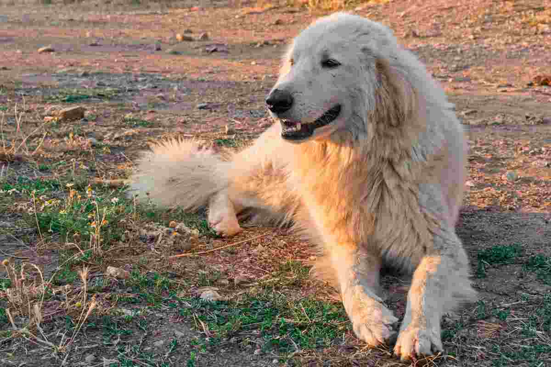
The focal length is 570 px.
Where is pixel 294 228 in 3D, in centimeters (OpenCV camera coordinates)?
(13, 31, 394)

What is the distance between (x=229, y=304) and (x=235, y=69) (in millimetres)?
6706

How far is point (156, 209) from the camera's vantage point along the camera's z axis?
4.15 metres

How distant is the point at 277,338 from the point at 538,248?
1.90m

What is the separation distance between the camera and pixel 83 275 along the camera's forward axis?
2547 mm

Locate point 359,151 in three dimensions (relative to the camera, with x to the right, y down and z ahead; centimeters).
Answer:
(46, -18, 316)

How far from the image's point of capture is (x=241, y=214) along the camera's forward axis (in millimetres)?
4293

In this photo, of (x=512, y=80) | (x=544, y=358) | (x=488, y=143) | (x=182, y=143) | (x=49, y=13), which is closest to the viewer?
(x=544, y=358)

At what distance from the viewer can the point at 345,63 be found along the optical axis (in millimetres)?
3115

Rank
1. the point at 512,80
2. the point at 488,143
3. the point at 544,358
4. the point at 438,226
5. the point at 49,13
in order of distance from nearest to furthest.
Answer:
the point at 544,358 < the point at 438,226 < the point at 488,143 < the point at 512,80 < the point at 49,13

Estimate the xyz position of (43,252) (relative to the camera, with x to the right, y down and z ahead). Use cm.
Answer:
(-133, 39, 329)

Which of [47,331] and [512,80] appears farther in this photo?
[512,80]

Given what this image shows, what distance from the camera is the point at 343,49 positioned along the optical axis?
3.14m

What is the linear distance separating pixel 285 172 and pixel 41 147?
240 centimetres

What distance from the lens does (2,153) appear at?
4.70m

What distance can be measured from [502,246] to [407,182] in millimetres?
890

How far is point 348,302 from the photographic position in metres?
2.82

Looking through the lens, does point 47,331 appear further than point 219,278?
No

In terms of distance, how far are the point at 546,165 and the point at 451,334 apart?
293 centimetres

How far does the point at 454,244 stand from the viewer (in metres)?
3.12

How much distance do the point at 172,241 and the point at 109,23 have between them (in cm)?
1261

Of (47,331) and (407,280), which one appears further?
(407,280)

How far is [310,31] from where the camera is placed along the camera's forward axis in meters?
3.32
